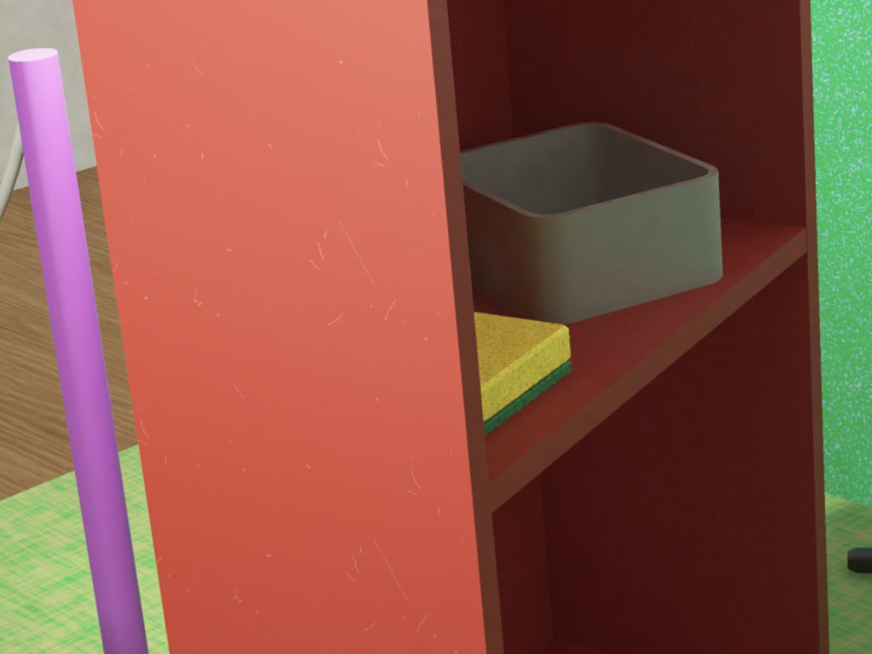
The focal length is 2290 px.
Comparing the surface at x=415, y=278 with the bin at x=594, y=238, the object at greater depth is the bin at x=594, y=238.
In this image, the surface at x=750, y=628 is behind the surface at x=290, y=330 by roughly 15.0 in.
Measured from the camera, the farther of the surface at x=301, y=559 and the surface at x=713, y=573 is the surface at x=713, y=573.
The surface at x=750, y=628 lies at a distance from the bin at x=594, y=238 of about 13.5 in.
